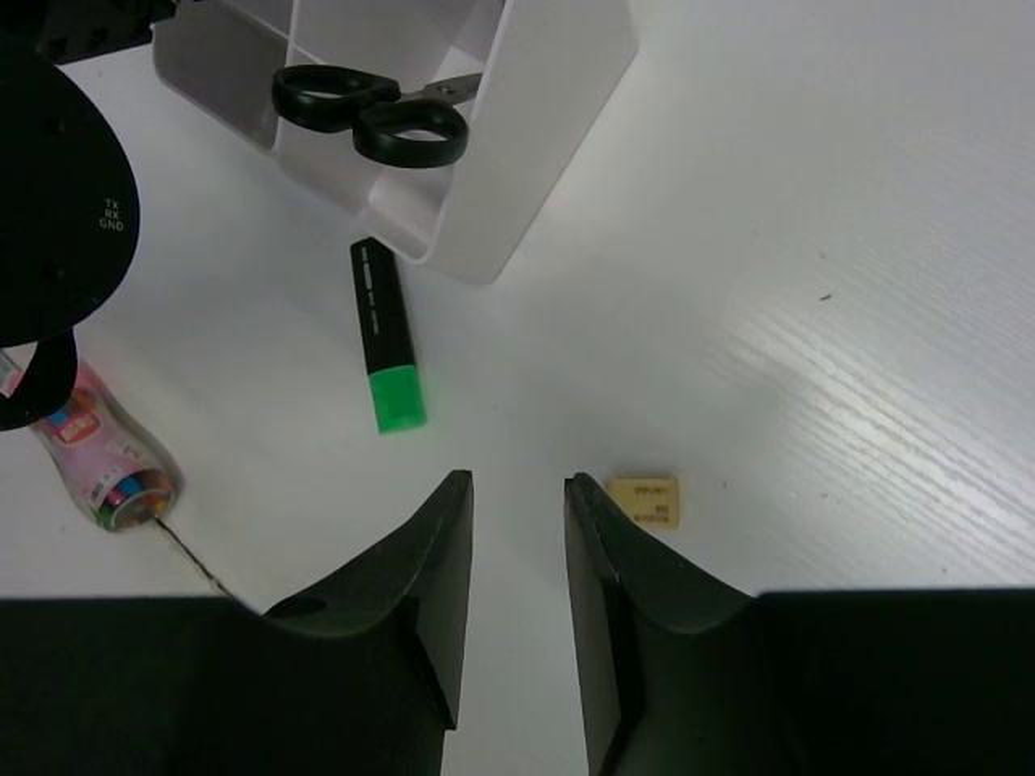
### Let me know the depth of the tray.
A) 26.8cm B) 15.5cm
A

### I'd like to know the width of the green-ended black highlighter.
A) 2.6cm B) 5.2cm C) 10.7cm
A

### Longest side of the green-ended black highlighter — how long?
A) 40.2cm B) 10.2cm C) 20.3cm
B

### The beige eraser and the green-ended black highlighter: which one is nearer to the camera?
A) the green-ended black highlighter B) the beige eraser
B

